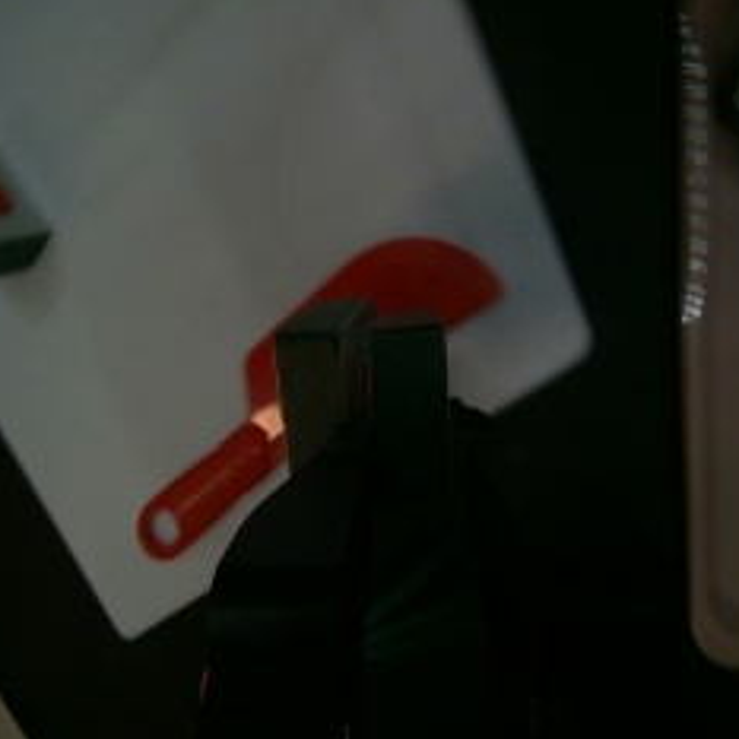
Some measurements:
(1) Depth-wise, the surface at (702, 131) or the surface at (65, 20): which comes first? Answer in JSON.
Solution: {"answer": "surface at (702, 131)"}
(2) I need the actual distance from the surface at (543, 217) to the surface at (65, 20), not the on-screen one. Measure in inches. Answer in JSON.
Solution: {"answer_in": 8.7}
(3) Estimate the camera's range to the surface at (451, 103). Measure in inches. Answer in JSON.
Solution: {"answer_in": 7.9}
(4) Any idea how far the surface at (451, 103) is from the surface at (702, 131) (inches)? Answer in JSON.
Solution: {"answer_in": 3.8}
(5) Give me the depth of the surface at (182, 185). Measure in inches. Answer in JSON.
Solution: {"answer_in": 9.0}
